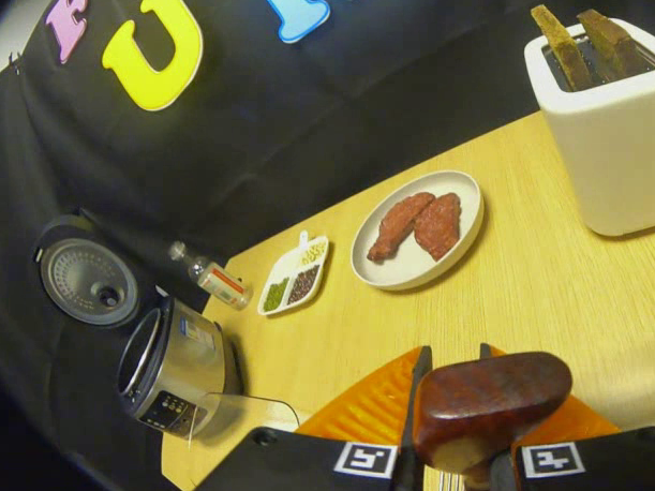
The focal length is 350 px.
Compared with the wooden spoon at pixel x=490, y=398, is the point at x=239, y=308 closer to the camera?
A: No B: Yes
A
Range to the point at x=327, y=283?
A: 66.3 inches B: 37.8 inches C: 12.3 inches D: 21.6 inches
D
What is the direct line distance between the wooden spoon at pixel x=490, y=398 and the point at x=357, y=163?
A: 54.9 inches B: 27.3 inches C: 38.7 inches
B
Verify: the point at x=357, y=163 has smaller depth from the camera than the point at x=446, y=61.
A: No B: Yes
A
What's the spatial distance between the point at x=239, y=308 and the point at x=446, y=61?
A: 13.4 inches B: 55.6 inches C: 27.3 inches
C
